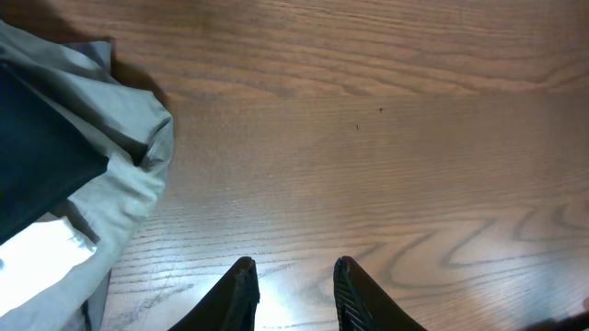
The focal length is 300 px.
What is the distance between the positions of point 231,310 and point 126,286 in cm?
27.1

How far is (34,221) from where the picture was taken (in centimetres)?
17.6

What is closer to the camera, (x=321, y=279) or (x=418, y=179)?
(x=321, y=279)

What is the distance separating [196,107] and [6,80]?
0.142 metres

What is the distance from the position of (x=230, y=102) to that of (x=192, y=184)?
0.293 feet

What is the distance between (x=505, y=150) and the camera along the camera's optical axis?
432 millimetres

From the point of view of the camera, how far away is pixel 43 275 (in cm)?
19.5

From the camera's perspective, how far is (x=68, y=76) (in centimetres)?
20.2

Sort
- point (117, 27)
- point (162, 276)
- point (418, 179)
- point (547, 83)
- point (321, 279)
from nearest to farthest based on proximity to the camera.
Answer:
point (117, 27) → point (162, 276) → point (321, 279) → point (418, 179) → point (547, 83)

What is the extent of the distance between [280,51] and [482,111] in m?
0.297

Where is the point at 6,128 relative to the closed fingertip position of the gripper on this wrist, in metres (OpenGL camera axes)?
(-0.154, 0.054, -0.063)

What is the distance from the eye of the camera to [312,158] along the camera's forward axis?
1.090ft

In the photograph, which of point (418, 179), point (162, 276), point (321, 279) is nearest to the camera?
point (162, 276)

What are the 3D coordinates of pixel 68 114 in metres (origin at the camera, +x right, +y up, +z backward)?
(-0.155, 0.035, -0.201)

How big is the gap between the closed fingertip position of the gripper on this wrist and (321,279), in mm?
269

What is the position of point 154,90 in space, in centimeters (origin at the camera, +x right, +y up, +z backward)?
(-13.2, 7.0, -27.6)

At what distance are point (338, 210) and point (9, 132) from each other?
0.933ft

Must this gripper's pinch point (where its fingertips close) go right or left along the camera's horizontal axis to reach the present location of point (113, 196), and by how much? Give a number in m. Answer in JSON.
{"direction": "left", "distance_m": 0.131}

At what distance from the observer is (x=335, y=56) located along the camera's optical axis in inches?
13.16

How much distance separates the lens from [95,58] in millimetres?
242

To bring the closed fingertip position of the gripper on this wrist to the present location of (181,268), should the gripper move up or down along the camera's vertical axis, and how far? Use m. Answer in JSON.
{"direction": "down", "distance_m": 0.068}

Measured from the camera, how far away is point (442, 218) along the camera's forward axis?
399 mm

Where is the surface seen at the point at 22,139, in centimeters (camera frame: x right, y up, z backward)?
(-15.1, 1.5, -16.3)

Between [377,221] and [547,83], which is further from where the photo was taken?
[547,83]

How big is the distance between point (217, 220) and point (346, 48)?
23.5 centimetres

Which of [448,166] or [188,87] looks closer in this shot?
[188,87]

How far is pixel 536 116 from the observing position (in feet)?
1.474
